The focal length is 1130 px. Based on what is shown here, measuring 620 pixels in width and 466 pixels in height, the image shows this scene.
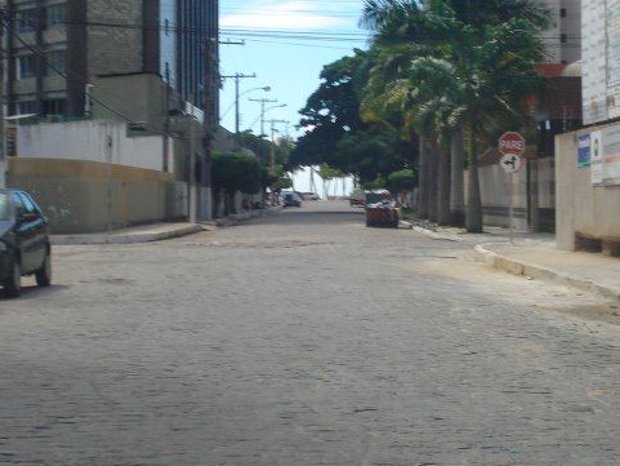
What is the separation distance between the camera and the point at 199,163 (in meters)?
76.0

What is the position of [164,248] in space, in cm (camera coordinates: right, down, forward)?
(-417, 44, 3244)

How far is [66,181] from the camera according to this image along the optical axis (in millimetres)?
40526

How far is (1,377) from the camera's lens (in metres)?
9.53

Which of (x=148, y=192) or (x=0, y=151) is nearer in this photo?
(x=0, y=151)

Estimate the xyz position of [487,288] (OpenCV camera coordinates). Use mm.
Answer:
(2922, 906, 18570)

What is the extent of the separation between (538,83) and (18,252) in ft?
85.9

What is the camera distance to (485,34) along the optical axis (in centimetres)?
4047

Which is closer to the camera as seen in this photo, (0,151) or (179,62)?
(0,151)

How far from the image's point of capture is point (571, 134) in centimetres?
2586

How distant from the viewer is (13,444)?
7.02m

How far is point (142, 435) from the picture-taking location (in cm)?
727

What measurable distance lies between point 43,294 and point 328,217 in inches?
2275

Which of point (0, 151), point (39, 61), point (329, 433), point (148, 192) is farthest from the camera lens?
point (39, 61)

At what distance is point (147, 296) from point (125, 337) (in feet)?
15.8

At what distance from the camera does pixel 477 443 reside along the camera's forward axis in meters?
7.00

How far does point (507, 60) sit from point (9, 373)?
32.2 meters

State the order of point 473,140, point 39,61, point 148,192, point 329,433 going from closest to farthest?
point 329,433
point 473,140
point 148,192
point 39,61

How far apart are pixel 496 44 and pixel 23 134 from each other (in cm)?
2387

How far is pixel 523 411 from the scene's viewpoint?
26.3ft

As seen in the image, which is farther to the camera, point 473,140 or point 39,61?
point 39,61

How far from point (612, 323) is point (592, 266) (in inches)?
303

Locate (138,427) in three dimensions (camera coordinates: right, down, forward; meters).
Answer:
(-1.13, 1.28, 7.50)
